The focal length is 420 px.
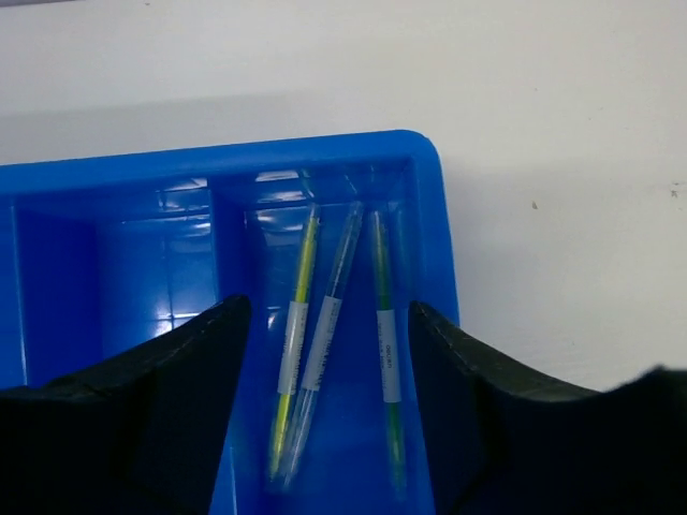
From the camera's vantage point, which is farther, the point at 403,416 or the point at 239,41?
the point at 239,41

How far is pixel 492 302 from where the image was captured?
0.236m

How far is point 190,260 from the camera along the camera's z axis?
231mm

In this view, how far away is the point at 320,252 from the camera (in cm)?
23.2

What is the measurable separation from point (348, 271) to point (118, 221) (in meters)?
0.127

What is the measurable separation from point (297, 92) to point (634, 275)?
0.219 m

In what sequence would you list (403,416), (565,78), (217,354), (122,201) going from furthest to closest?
(565,78), (403,416), (122,201), (217,354)

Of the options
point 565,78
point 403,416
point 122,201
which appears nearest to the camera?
point 122,201

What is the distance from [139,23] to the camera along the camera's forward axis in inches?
9.59

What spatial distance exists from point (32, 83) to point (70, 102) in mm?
25

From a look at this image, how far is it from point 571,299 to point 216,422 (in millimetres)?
204

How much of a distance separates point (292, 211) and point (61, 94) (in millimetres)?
151

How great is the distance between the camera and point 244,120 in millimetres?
241

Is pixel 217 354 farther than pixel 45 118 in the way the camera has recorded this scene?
No

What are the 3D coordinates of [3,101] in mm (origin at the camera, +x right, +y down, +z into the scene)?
(-195, -92, 240)

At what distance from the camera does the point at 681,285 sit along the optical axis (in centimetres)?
23.7

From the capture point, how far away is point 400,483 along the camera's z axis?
224mm

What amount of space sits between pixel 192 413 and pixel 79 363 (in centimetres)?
14.5

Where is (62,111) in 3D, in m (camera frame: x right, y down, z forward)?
(-0.162, -0.087, 0.240)

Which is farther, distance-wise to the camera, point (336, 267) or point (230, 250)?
point (336, 267)

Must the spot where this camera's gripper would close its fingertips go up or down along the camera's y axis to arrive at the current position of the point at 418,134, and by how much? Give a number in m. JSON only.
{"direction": "up", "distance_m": 0.063}

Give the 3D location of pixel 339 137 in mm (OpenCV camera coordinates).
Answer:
(-1, -46, 156)

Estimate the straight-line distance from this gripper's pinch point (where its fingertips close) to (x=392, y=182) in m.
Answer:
0.072

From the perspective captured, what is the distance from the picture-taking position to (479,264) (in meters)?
0.237

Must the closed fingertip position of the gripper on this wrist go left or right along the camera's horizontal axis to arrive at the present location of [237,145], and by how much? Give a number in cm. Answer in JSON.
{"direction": "left", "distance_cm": 3.3}

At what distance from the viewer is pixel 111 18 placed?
244 mm

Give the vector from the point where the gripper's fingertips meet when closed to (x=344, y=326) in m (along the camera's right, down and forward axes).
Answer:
(0.006, 0.019, 0.081)
